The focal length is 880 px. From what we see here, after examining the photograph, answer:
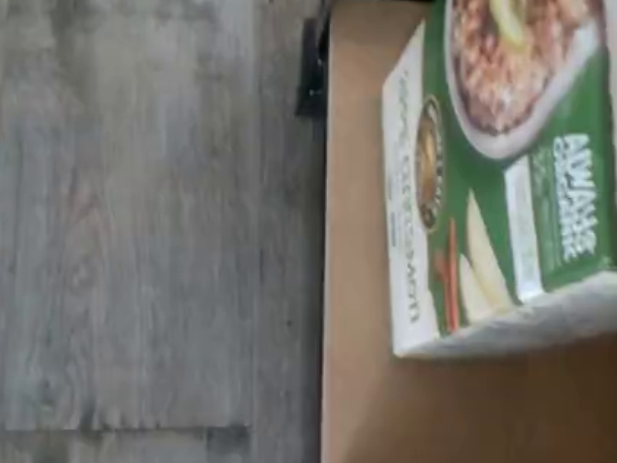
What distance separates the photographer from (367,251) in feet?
1.292

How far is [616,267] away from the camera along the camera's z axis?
0.190 metres

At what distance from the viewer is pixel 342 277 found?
1.281ft

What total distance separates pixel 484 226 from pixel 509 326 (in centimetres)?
3.4

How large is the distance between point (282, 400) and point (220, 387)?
0.032 metres

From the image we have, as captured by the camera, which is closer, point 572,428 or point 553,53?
point 553,53

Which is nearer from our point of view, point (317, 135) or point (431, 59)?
point (431, 59)

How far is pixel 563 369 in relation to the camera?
390 millimetres

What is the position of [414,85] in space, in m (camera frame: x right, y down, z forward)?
(0.041, -0.056, 0.343)

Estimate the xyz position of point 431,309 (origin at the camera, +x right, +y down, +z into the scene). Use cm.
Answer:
(4.5, 2.8, 31.8)

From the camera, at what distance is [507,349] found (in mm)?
343

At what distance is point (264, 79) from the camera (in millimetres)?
498

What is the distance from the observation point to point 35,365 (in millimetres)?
444

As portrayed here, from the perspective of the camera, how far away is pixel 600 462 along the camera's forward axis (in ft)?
1.249

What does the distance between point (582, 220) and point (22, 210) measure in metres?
0.338

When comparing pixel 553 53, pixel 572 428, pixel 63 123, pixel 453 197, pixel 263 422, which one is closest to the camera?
pixel 553 53

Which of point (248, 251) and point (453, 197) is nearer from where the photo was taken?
point (453, 197)

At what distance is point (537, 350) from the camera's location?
378 millimetres

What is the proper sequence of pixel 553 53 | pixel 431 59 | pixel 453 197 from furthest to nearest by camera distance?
pixel 431 59
pixel 453 197
pixel 553 53

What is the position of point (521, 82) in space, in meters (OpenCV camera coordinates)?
(0.057, -0.040, 0.236)

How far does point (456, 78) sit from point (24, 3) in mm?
296

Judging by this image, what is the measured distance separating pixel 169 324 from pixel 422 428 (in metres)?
0.150

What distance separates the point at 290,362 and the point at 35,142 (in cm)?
17.6
